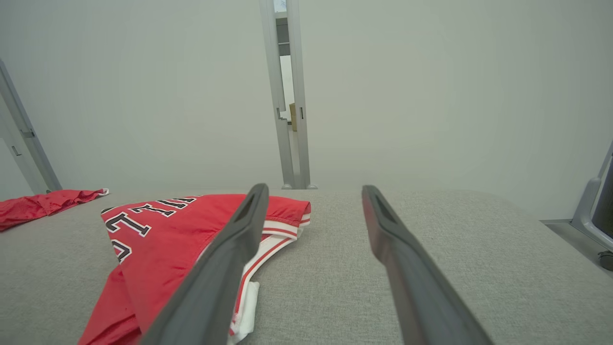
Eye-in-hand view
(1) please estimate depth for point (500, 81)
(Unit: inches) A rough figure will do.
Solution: 25
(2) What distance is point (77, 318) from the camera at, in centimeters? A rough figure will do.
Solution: 25
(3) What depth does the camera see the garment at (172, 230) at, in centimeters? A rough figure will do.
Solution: 27
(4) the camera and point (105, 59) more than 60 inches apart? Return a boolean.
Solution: False
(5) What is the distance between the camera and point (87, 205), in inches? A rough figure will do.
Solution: 20
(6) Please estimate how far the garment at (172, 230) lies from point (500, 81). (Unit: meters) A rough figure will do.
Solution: 0.85
